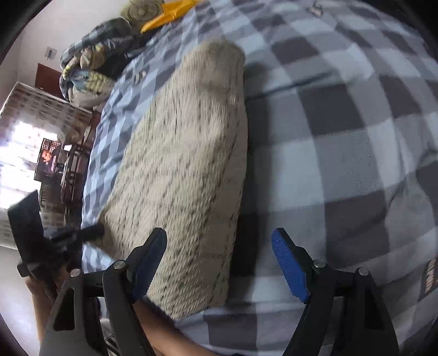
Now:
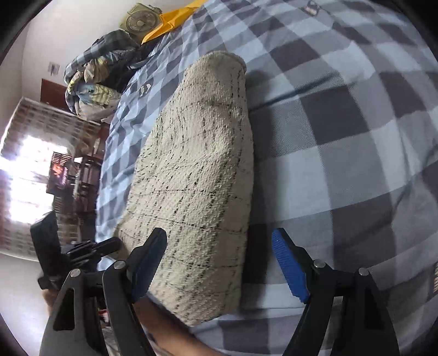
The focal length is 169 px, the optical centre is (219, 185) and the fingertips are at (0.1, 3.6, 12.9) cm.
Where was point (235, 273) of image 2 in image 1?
[224, 264]
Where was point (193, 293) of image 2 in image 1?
[179, 284]
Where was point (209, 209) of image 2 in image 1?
[200, 193]
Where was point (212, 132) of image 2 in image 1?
[207, 116]
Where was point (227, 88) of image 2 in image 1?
[226, 74]
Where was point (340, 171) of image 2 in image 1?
[335, 164]
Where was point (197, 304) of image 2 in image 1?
[183, 296]
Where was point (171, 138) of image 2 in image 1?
[163, 121]
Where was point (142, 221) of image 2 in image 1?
[128, 206]
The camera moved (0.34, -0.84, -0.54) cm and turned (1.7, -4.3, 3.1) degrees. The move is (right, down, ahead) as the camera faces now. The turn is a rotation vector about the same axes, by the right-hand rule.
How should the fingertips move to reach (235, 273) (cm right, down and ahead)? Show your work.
In image 1: (224, 264)
Lens distortion: too large to triangulate
Estimated depth ≈ 13.7 cm
Right of the camera ≈ 1.5 cm
Down from the camera ≈ 7.9 cm
From the fingertips = (right, down, depth) - fingertips = (1.5, 7.9, 13.7) - (0.1, 3.6, 12.9) = (1.4, 4.3, 0.8) cm
Between the fingers? no
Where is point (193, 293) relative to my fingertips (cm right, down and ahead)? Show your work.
In image 1: (179, 284)
Lens distortion: too large to triangulate
Estimated depth ≈ 12.4 cm
Right of the camera ≈ -2.3 cm
Down from the camera ≈ 9.4 cm
From the fingertips = (right, down, depth) - fingertips = (-2.3, 9.4, 12.4) - (0.1, 3.6, 12.9) = (-2.4, 5.8, -0.5) cm
Between the fingers? no
